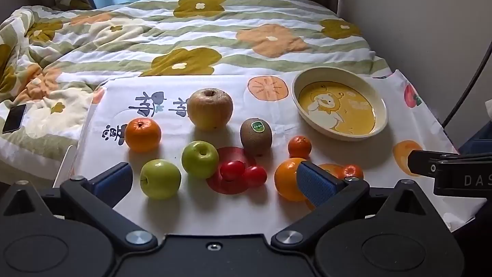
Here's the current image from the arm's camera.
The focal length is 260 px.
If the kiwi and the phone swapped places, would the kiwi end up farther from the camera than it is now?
yes
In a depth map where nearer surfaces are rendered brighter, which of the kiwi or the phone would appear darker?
the phone
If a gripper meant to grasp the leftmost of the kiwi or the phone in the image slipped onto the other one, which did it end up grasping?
the kiwi
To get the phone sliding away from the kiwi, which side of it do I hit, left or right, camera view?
right
